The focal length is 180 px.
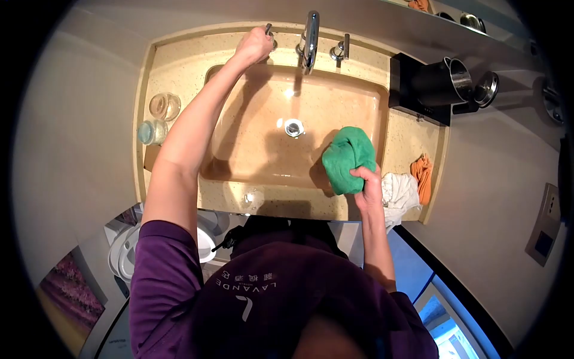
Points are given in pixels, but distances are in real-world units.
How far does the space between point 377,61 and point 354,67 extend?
9.6 centimetres

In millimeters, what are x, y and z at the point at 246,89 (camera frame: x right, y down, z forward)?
(-158, -306, 556)

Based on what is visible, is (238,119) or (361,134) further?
(238,119)

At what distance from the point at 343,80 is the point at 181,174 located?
57.6 centimetres

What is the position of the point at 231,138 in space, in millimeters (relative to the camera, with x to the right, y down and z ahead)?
(-208, -141, 594)

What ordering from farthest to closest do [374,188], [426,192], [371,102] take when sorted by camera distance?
[371,102] > [426,192] > [374,188]

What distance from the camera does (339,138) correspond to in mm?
427

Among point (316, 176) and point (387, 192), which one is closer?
point (387, 192)

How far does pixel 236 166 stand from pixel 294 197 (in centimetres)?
23.4

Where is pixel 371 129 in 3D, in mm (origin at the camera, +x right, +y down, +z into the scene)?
(282, -182, 602)

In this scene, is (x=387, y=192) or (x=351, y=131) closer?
(x=351, y=131)

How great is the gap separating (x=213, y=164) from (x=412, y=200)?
27.57 inches

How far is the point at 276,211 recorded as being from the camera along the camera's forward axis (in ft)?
1.817

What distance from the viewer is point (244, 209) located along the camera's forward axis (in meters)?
0.544

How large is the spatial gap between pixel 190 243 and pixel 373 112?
661 mm

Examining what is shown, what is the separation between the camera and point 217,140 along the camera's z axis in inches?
23.50

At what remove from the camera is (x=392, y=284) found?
1.131ft

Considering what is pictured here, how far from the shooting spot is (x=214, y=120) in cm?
28.0

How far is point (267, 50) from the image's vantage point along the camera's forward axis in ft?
0.987

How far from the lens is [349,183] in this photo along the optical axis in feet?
1.287

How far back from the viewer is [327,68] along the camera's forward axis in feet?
1.479

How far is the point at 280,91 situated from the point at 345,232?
1290 mm

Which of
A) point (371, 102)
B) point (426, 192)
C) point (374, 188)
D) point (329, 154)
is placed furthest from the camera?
point (371, 102)
